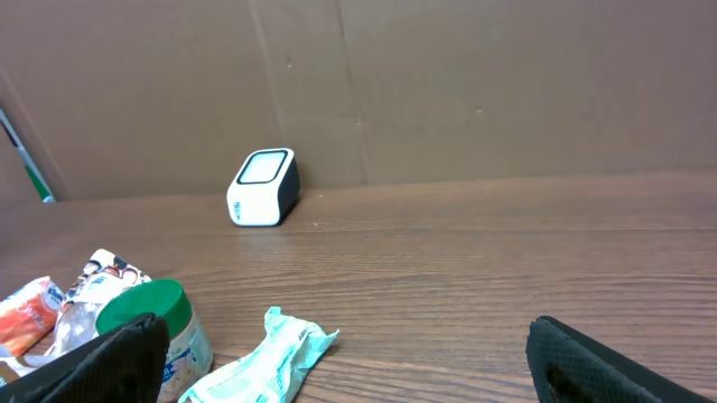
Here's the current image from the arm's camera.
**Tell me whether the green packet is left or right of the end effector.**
left

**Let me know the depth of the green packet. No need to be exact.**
approximately 28 cm

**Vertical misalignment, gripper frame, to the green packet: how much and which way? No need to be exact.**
17 cm down

